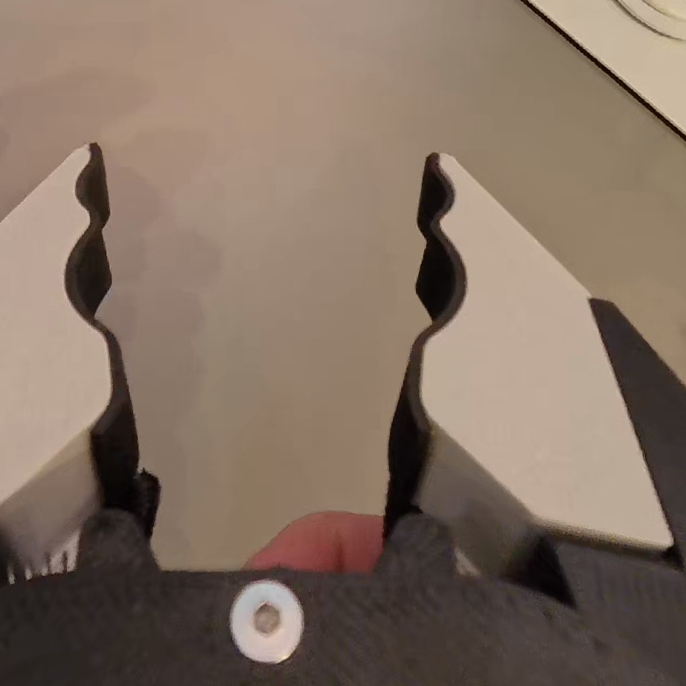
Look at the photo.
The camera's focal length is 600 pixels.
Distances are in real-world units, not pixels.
**Please estimate how far the spot at [48, 414] lies from the spot at [610, 95]. Use a full sentence.**
The spot at [610, 95] lies at a distance from the spot at [48, 414] of about 32.0 cm.

**What is the Euclidean distance between the spot at [121, 407] and the spot at [335, 328]? Use a full sentence.**
The Euclidean distance from the spot at [121, 407] to the spot at [335, 328] measures 15.8 cm.

**The spot at [121, 407] or the spot at [178, 446]: which one is farther away from the camera? Use a full sentence.**
In terms of distance to the camera, between the spot at [121, 407] and the spot at [178, 446] the larger belongs to the spot at [178, 446].

**Farther one, the spot at [610, 95] or the spot at [335, 328]? Use a full sentence.**
As for the spot at [610, 95] and the spot at [335, 328], the farther away is the spot at [610, 95].

**Compare the depth of the spot at [218, 63] and the spot at [48, 414]; which is closer to the camera? Use a full sentence.**
Of the spot at [218, 63] and the spot at [48, 414], the lower depth value goes to the spot at [48, 414].

**I want to know how far the spot at [178, 446] is from the spot at [218, 63]. Use a full sentence.**
The spot at [178, 446] and the spot at [218, 63] are 15.5 cm apart.

**How far back from the lens is the spot at [467, 450]? Use a full sentence.**
The spot at [467, 450] lies at roughly 7.4 cm from the camera.

